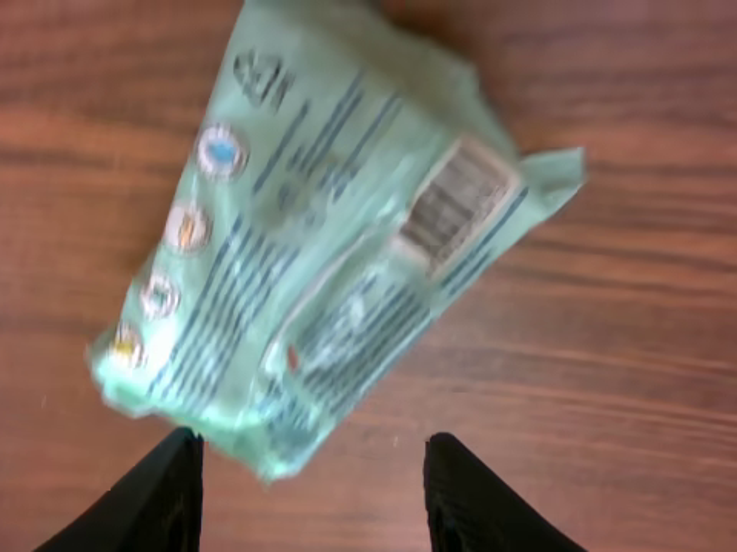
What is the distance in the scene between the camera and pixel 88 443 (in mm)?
203

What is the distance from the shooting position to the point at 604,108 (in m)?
0.117

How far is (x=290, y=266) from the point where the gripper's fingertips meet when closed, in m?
0.044

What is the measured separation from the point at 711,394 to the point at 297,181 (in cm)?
14.0

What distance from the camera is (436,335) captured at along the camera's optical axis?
155 millimetres

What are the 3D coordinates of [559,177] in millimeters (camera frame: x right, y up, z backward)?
(47, 24, -126)

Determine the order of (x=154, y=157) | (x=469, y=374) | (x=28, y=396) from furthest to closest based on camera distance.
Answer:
(x=28, y=396)
(x=469, y=374)
(x=154, y=157)

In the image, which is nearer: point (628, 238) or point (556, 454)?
point (628, 238)

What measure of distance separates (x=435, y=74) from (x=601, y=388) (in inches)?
4.32

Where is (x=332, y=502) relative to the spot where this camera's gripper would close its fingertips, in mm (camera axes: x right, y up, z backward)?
(-7, -59, -110)

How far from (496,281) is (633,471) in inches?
3.62

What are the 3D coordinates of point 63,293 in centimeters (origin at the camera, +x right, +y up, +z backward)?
(-10.4, -0.6, -16.1)

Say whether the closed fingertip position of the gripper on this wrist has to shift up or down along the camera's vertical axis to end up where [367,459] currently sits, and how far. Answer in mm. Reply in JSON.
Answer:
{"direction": "down", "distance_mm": 35}

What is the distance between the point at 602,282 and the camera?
14.1 cm

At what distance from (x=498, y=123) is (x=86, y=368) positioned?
16.5 centimetres

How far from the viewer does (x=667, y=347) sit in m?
0.150

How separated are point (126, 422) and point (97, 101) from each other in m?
0.128

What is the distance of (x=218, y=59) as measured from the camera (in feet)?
0.385

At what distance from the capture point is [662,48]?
0.110 meters

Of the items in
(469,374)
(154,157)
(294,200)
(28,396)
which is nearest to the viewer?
(294,200)

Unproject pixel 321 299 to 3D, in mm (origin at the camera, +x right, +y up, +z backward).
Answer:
(-12, -6, -121)

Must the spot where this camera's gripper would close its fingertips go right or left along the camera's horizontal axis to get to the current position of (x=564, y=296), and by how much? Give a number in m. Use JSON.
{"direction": "right", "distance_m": 0.063}

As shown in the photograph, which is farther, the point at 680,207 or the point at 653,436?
the point at 653,436

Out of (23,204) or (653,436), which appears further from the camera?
(653,436)

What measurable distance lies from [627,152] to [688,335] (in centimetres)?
6.0

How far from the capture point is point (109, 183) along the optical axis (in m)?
0.137

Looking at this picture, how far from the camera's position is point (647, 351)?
151 mm
